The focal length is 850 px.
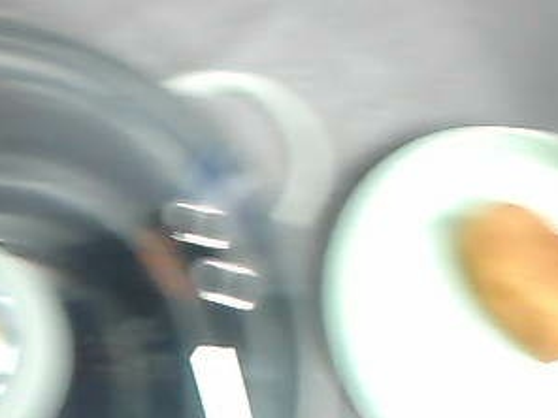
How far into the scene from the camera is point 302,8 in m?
0.501

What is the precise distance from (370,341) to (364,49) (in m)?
0.171

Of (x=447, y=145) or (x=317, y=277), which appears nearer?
(x=317, y=277)

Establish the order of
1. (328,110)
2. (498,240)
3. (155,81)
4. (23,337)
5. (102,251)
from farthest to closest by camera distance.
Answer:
1. (328,110)
2. (498,240)
3. (102,251)
4. (155,81)
5. (23,337)

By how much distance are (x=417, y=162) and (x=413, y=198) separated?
2.2 cm

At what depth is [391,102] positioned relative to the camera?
497 millimetres

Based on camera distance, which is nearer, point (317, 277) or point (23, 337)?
point (23, 337)

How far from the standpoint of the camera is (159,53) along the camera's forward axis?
0.472m

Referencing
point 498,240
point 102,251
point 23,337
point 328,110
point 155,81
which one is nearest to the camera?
point 23,337

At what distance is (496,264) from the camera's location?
0.441 m

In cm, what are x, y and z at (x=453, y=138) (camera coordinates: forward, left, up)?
(49.3, -9.9, 4.0)

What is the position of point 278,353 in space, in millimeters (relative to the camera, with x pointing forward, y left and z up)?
(299, 0, -51)

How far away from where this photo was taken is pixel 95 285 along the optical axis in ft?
1.236

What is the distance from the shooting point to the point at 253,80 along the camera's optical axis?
1.578 ft

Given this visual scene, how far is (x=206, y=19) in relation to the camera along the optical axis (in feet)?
1.591

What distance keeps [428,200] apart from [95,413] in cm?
22.0

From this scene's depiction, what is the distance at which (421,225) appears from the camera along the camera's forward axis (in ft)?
1.563

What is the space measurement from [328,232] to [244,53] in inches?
4.40

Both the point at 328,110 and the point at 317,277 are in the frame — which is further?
the point at 328,110

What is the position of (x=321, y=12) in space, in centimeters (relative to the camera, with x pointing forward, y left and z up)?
(50.3, -2.4, 11.3)

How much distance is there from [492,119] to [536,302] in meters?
0.124

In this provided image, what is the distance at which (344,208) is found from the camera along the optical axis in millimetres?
469

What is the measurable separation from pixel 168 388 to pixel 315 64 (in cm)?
21.2
